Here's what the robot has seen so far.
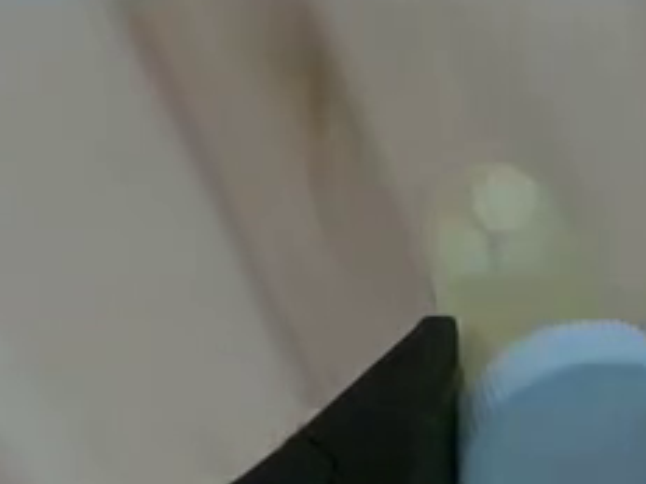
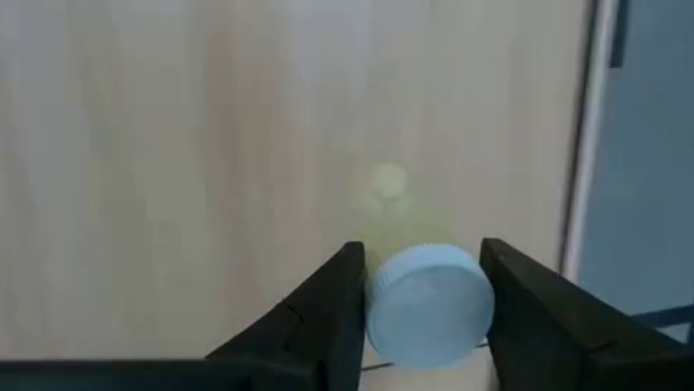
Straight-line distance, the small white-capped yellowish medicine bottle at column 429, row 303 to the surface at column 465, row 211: 0.104 meters.
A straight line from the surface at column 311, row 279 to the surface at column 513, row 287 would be 0.035 meters long.
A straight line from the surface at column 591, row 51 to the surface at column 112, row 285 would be 0.206 meters long.
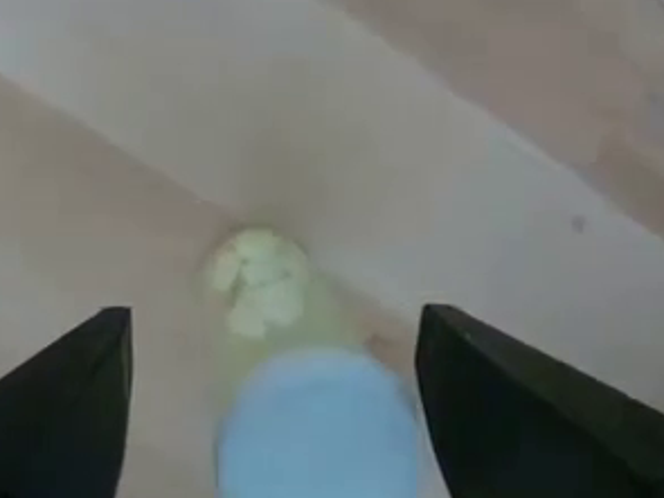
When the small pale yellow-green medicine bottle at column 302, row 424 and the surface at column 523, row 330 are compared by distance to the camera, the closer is the small pale yellow-green medicine bottle at column 302, row 424.
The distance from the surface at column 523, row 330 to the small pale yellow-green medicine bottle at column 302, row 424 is 0.096 meters.
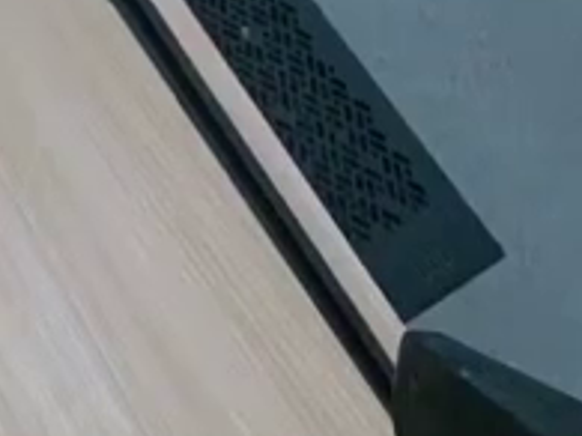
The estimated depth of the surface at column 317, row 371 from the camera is 0.383 meters.
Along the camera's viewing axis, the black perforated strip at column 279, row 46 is 0.835 meters out.
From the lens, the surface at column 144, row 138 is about 0.394 meters away.
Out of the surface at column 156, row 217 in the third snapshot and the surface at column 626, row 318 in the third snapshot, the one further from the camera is the surface at column 626, row 318 in the third snapshot.
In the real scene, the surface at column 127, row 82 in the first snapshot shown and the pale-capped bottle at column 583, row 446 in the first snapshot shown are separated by 0.142 meters, point to point.
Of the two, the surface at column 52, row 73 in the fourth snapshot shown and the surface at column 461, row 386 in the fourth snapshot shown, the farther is the surface at column 52, row 73 in the fourth snapshot shown.
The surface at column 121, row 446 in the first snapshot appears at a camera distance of 0.234 meters.
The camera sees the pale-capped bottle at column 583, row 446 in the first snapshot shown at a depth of 0.088 meters.
